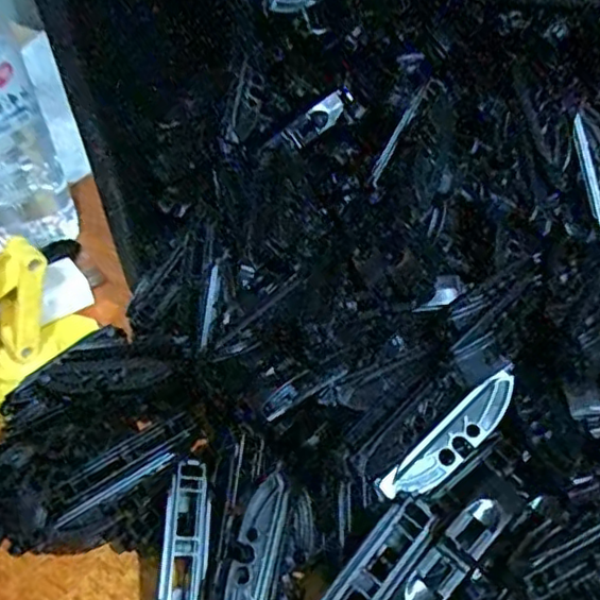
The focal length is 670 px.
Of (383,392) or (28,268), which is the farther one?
(28,268)

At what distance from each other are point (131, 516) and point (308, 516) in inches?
3.41

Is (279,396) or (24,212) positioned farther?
(24,212)

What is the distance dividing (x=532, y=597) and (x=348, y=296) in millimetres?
162

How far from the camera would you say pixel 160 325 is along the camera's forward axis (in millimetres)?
383

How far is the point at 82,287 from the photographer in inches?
17.71

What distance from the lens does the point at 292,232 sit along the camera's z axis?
0.369m

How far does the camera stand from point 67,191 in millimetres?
508

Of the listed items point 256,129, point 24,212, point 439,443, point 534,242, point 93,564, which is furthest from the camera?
point 24,212

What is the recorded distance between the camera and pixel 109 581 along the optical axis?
307 mm

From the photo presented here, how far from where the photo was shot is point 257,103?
1.420ft

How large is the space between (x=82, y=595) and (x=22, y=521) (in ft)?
0.160

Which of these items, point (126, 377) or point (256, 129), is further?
point (256, 129)

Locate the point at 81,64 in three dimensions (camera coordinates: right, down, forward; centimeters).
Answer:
(-11.9, -12.8, 36.3)

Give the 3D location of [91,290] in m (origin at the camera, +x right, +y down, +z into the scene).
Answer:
(-0.141, -0.006, 0.452)

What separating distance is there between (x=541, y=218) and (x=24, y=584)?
0.314m

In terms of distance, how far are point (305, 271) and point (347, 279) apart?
0.024m

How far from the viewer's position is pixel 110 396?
0.355 meters

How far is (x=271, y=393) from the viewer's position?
12.68 inches

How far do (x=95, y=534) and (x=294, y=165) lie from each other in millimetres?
228

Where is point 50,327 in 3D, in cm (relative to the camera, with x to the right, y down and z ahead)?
(-16.4, 1.8, 43.8)

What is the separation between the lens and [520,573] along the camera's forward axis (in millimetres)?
234

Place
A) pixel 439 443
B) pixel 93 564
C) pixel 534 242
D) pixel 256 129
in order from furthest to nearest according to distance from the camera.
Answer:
pixel 256 129 → pixel 534 242 → pixel 93 564 → pixel 439 443
